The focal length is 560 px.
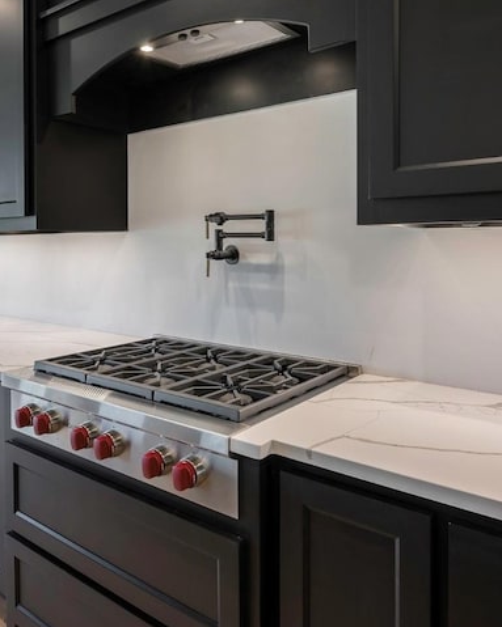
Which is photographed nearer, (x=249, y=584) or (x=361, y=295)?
(x=249, y=584)

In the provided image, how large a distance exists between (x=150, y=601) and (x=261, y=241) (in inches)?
42.6

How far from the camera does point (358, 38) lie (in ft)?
3.92

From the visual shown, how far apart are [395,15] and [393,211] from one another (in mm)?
402

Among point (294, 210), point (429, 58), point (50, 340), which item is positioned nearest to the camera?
point (429, 58)

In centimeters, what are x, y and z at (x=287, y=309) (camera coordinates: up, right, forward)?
(2, 12, 185)

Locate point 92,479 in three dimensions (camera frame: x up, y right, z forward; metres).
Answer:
(-0.43, -0.41, 1.48)

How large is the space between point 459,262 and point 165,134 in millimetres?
1215

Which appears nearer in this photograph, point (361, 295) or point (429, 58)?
point (429, 58)

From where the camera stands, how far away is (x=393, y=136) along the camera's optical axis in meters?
1.17

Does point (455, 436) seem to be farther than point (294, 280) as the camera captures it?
No

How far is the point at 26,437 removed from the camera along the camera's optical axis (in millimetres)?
1667

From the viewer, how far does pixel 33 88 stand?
194 cm

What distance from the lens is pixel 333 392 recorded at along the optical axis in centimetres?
151

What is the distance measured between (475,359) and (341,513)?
0.65 m

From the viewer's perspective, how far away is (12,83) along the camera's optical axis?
6.52 feet

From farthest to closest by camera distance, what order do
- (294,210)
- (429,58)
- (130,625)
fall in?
(294,210) → (130,625) → (429,58)

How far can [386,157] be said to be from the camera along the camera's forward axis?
1181 millimetres

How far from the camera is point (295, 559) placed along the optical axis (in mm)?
1152

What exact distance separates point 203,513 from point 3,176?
1531 mm

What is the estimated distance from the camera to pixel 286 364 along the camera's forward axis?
1.73 meters

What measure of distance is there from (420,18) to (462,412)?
0.85 m

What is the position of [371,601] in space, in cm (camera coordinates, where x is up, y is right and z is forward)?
(-50, 21, 107)
